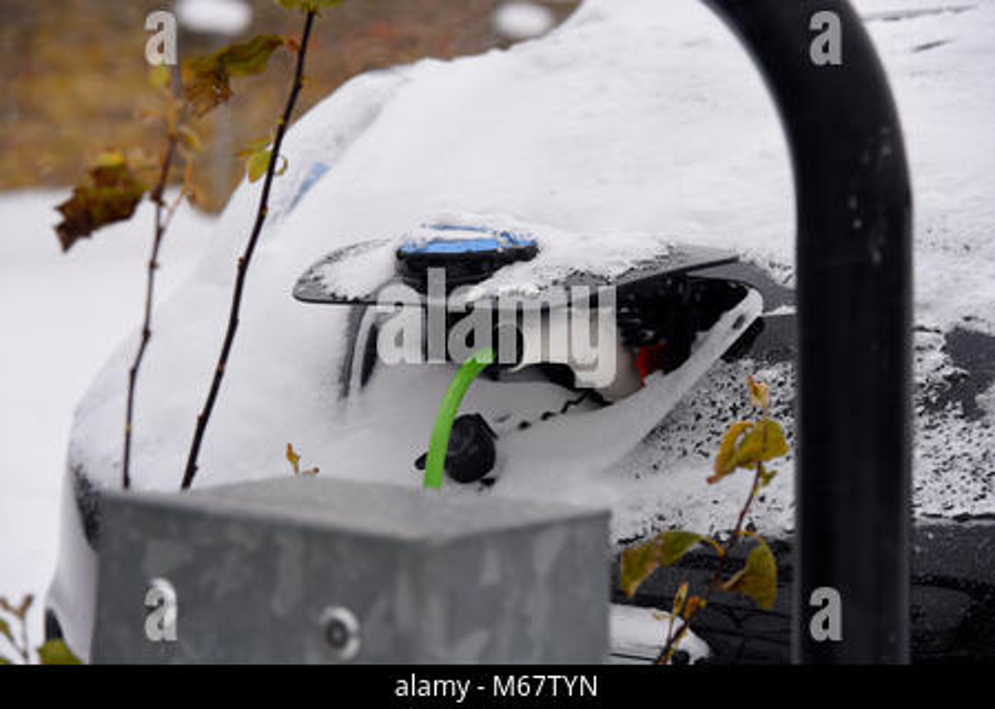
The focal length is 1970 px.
Q1. How much further from the camera does the point at column 732, row 182 appear to be than the point at column 929, row 490? Reply in plain English.
A1. My estimate is 192 mm.

Q2. Give me the depth of the green leaf at column 224, row 69. Reply in plain English.
A2. I'd estimate 1059 mm.

Q3. How far do you reckon the green leaf at column 224, row 69 is from the yellow autumn leaf at column 654, row 557? Reply in plain English.
A3. My estimate is 346 mm.

Q4. Order the point at column 659, row 122 and the yellow autumn leaf at column 654, row 557 by distance to the camera: which is closest? Reply in plain English.
A4. The nearer one is the yellow autumn leaf at column 654, row 557.

Q5. distance camera the point at column 705, row 413
Reply in plain English.
A5. The depth is 1173 mm.

Q6. What is the true 3D distance from the point at column 705, row 413 to the point at column 929, row 490? Reply in plain English.
A6. It comes to 145 mm.

